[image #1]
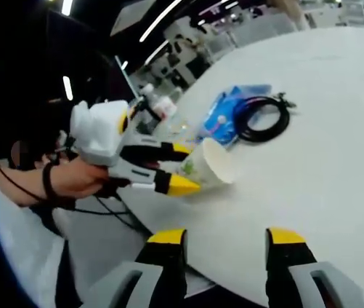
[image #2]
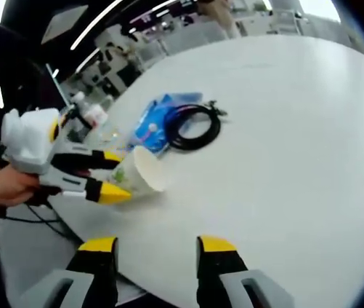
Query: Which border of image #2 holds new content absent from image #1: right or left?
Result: right
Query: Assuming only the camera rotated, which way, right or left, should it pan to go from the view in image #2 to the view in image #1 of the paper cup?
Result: left
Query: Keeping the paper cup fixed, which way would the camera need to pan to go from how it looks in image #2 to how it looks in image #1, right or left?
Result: left
